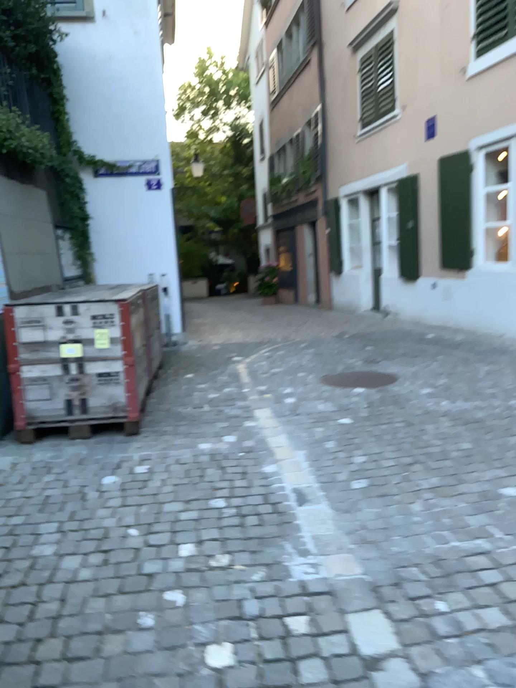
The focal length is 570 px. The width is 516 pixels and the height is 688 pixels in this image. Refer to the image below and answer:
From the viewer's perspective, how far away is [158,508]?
9.22 ft

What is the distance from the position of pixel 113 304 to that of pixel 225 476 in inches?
57.6

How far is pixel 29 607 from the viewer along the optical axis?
2.09 metres

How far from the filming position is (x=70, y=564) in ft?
7.69

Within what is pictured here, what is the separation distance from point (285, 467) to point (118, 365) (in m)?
1.40

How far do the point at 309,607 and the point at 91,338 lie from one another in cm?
247

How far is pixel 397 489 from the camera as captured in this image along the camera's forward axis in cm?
288

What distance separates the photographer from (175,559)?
7.70 feet

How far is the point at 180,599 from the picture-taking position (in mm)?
2082

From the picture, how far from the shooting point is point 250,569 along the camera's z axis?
7.38 feet

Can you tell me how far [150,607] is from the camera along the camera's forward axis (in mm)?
2047

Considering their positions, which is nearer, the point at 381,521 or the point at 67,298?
the point at 381,521

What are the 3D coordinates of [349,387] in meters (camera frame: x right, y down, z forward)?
(0.78, 0.42, 4.82)

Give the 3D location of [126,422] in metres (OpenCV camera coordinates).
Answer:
(-0.91, 0.60, 4.02)

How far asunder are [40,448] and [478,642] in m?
2.90

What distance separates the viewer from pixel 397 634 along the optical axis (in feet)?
6.06

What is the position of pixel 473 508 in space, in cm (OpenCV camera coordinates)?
(99, 78, 262)

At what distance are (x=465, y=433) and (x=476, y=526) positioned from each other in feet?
3.71

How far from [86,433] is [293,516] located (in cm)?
193
